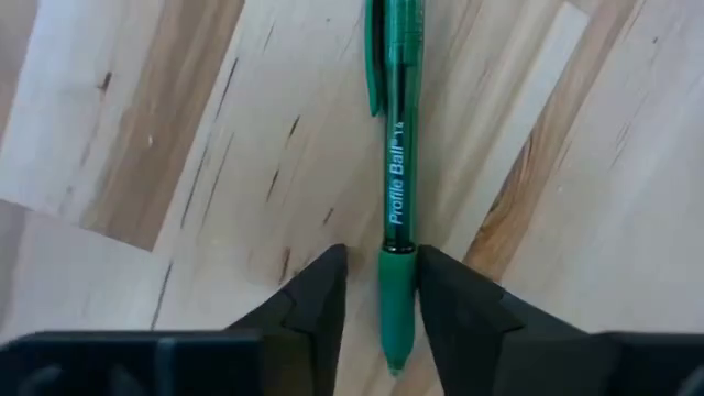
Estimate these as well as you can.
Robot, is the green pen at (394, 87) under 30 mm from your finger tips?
No.
